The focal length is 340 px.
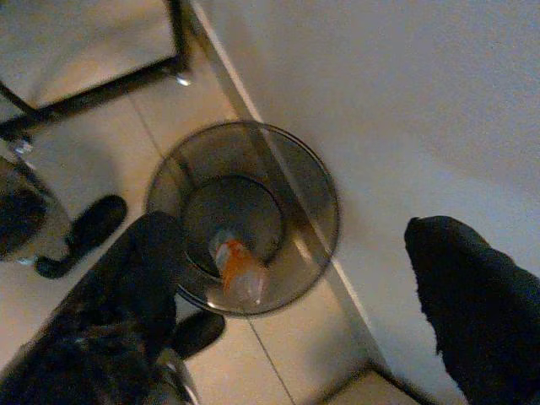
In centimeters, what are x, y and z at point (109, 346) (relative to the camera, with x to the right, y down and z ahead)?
(-2.9, 2.6, 6.1)

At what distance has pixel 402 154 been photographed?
317 mm

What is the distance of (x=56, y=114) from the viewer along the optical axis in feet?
1.953

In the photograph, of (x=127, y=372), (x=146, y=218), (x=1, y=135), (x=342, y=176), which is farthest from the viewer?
(x=1, y=135)

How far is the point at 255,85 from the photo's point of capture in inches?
22.39

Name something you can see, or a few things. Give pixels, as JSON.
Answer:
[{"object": "wastebasket", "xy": [325, 203]}]

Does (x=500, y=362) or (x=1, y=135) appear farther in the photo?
(x=1, y=135)

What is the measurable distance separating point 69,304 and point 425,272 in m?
0.082

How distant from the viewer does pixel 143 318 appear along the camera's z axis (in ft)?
0.226

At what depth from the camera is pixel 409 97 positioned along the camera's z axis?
275 millimetres

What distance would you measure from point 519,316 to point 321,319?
0.640 meters

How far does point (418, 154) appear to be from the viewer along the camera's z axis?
297 millimetres

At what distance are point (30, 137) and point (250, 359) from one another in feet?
1.834

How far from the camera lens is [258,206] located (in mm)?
660

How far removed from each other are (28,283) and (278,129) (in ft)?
1.599

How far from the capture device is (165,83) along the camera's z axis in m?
0.652

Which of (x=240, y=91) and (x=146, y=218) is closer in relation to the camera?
(x=146, y=218)

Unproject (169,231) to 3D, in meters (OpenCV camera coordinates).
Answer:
(-0.026, 0.009, 0.089)
